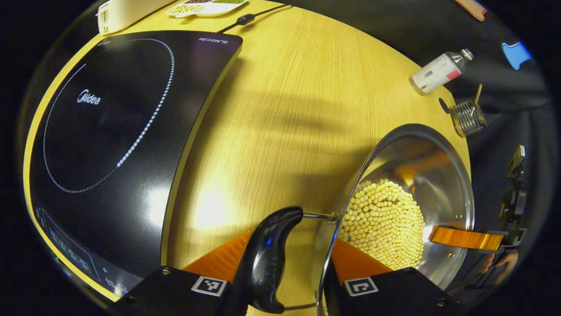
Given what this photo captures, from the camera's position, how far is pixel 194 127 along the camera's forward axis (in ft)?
0.425

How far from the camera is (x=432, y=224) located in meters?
0.183

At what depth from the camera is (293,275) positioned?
158mm

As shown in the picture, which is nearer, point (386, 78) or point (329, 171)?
point (329, 171)

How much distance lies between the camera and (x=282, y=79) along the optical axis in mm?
217

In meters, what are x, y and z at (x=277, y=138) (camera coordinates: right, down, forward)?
(-0.003, -0.024, 0.194)

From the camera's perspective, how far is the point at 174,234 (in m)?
0.144

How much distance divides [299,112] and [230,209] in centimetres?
14.4

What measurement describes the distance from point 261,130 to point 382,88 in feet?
0.768

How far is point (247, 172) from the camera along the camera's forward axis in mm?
177

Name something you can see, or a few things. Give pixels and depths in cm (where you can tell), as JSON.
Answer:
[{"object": "steel pot", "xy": [435, 178], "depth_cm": 17.9}, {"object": "bench", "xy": [298, 103], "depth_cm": 21.2}, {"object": "cooktop", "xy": [110, 143]}]

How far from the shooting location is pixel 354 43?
0.943ft

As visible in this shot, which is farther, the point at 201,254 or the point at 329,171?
the point at 329,171

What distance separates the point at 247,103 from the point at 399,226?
0.821ft

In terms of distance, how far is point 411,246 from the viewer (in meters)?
0.172

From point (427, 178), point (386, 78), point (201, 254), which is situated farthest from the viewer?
point (386, 78)

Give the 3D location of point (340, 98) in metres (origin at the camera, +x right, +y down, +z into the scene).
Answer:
(0.082, -0.094, 0.231)

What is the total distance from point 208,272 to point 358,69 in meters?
0.352
